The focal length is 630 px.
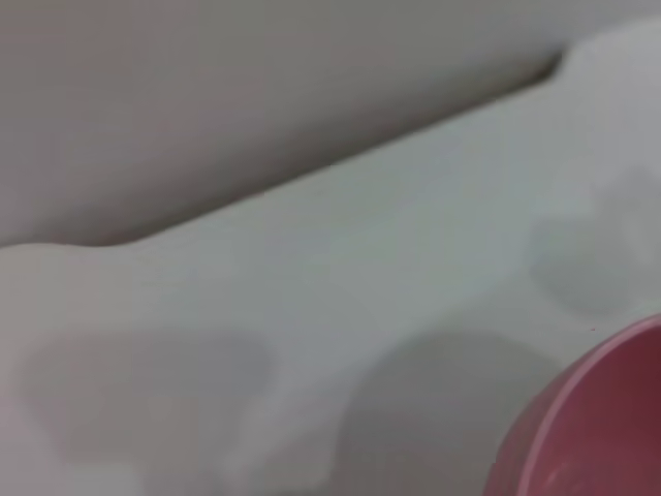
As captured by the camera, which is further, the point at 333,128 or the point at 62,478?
the point at 333,128

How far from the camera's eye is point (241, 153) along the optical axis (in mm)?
359

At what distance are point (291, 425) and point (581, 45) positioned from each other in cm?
36.0

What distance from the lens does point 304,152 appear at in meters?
0.392

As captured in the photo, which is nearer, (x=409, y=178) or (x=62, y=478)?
(x=62, y=478)

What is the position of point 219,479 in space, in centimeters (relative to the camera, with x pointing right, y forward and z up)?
(-4.5, 27.3, -9.9)

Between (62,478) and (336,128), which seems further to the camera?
(336,128)

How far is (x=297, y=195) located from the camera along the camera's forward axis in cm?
36.5

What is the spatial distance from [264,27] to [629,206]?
9.91 inches

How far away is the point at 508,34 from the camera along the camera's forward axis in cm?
40.3

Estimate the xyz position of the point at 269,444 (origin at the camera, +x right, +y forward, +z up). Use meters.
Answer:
(-0.024, 0.284, -0.087)

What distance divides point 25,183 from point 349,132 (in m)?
0.192

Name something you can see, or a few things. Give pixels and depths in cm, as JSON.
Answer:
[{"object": "grey wall", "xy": [257, 94], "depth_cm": 32.5}]

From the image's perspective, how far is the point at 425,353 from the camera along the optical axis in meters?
0.318

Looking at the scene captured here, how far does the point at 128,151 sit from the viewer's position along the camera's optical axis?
1.013 ft

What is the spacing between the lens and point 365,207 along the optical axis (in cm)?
36.6

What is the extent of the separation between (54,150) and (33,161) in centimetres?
1.1

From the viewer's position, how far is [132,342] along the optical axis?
302 millimetres
